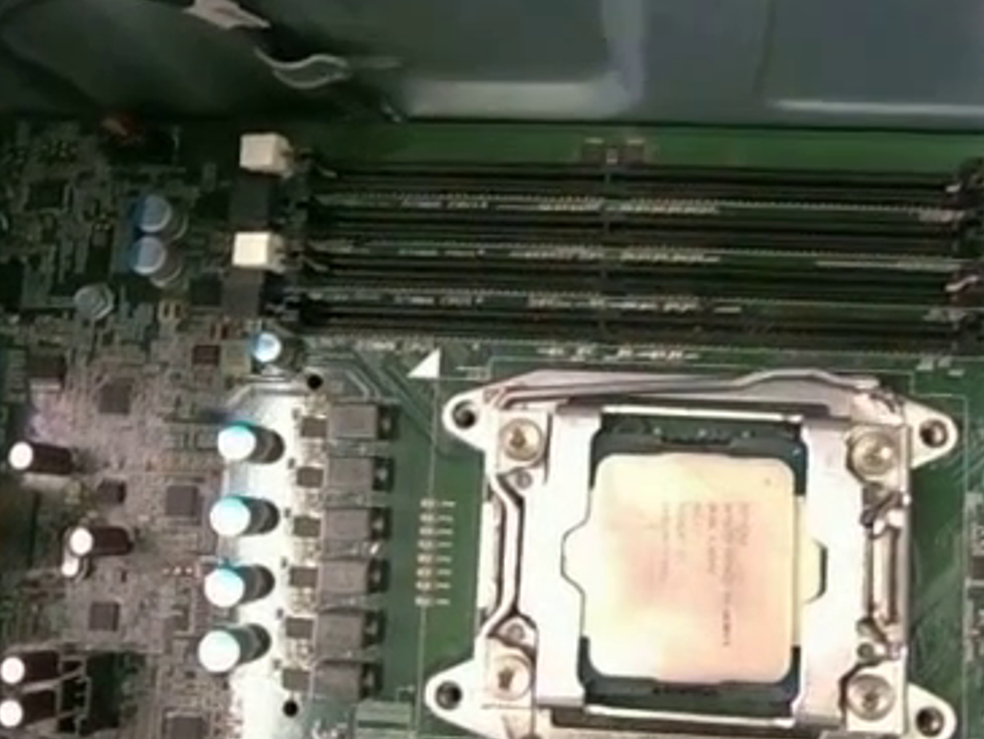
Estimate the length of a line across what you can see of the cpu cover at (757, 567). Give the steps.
True size ≈ 8.2 cm
Endpoints: (482, 566), (908, 569)
Apparent size = √((908 - 482)² + (569 - 566)²) = 426 px
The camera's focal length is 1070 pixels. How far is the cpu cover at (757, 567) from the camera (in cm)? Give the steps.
Depth = focal length · true size / apparent size = 1070 · 8.2 / 426 = 20.6 cm
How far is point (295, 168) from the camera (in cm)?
21.5
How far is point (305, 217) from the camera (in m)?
0.216
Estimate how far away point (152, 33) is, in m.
0.191
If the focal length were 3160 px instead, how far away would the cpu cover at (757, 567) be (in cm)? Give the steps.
Depth = focal length · true size / apparent size = 3160 · 8.2 / 426 = 60.8 cm
